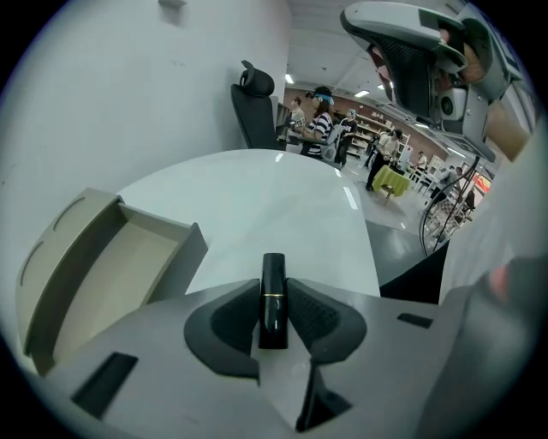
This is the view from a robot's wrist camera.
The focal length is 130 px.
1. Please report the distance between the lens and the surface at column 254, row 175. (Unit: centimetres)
28.2 centimetres
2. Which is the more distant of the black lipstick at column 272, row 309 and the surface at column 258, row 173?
The surface at column 258, row 173
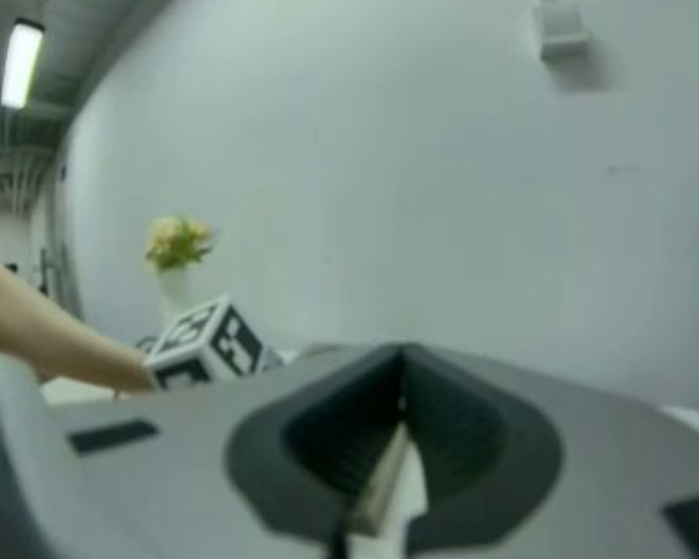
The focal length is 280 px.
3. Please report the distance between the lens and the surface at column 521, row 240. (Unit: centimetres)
41.3 centimetres
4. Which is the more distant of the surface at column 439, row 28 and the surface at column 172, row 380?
The surface at column 439, row 28
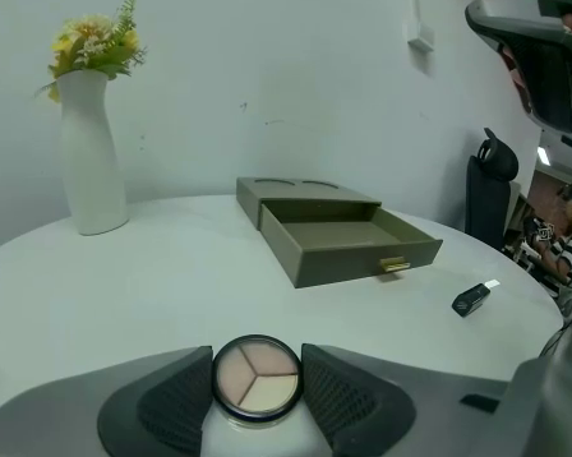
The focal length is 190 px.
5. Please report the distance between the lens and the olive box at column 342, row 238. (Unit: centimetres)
30.0 centimetres
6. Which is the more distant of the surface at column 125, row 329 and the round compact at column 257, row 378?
The surface at column 125, row 329
